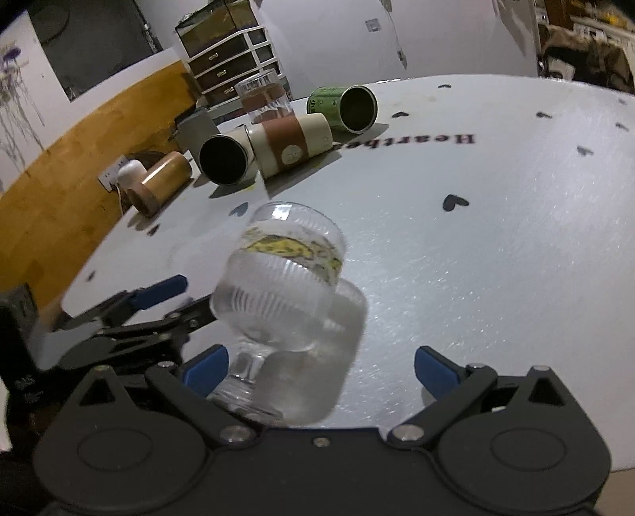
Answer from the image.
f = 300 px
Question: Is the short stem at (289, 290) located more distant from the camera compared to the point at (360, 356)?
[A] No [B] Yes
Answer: A

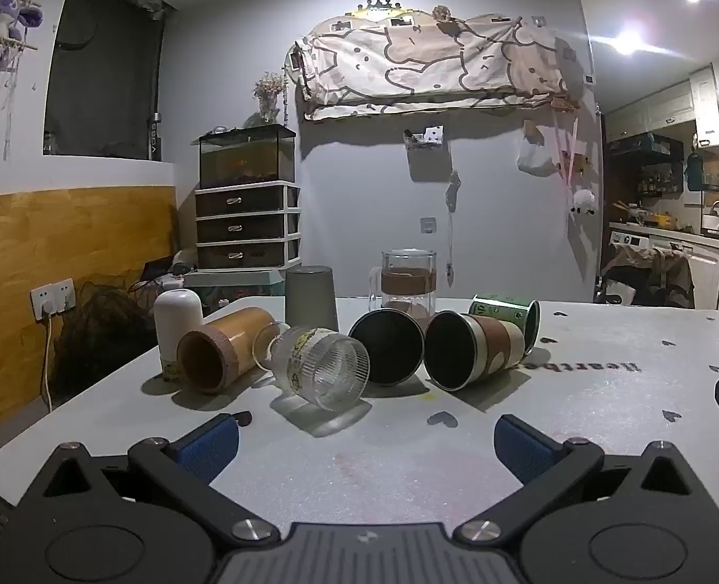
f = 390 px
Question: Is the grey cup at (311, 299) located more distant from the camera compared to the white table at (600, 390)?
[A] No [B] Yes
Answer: B

